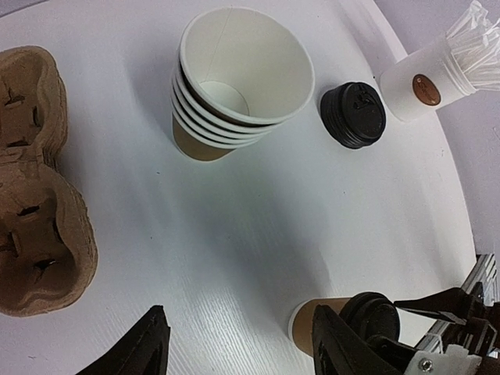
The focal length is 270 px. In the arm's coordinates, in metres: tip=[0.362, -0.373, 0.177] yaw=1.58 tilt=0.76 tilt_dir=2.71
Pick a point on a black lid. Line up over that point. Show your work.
Black lid: at (353, 113)
Where the gripper would land: (178, 273)
Gap right in the image ≈ 0.198 m
Gap up in the image ≈ 0.187 m
Image right, in the arm's axes = (cos(yaw), sin(yaw)) = (cos(1.58), sin(1.58)) = (-0.009, 1.000)
Image up, in the arm's axes = (-sin(yaw), cos(yaw)) = (-1.000, -0.009)
Move = gap right × image right + gap up × image up = 0.198 × (-0.009, 1.000) + 0.187 × (-1.000, -0.009) = (-0.189, 0.196) m
Target = tip + move = (0.362, -0.373) + (-0.189, 0.196) = (0.173, -0.177) m
Length of the move = √((-0.189)² + 0.196²) = 0.272 m
Lined up to begin with (within 0.02 m)? 0.272 ≥ 0.02, so no
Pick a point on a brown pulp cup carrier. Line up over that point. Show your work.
Brown pulp cup carrier: at (48, 244)
Where the gripper would land: (178, 273)
Gap right in the image ≈ -0.120 m
Gap up in the image ≈ 0.020 m
Image right, in the arm's axes = (cos(yaw), sin(yaw)) = (cos(1.58), sin(1.58)) = (-0.009, 1.000)
Image up, in the arm's axes = (-sin(yaw), cos(yaw)) = (-1.000, -0.009)
Move = gap right × image right + gap up × image up = -0.120 × (-0.009, 1.000) + 0.020 × (-1.000, -0.009) = (-0.019, -0.120) m
Target = tip + move = (0.362, -0.373) + (-0.019, -0.120) = (0.343, -0.493) m
Length of the move = √((-0.019)² + (-0.120)²) = 0.121 m
Lined up to begin with (within 0.02 m)? 0.121 ≥ 0.02, so no
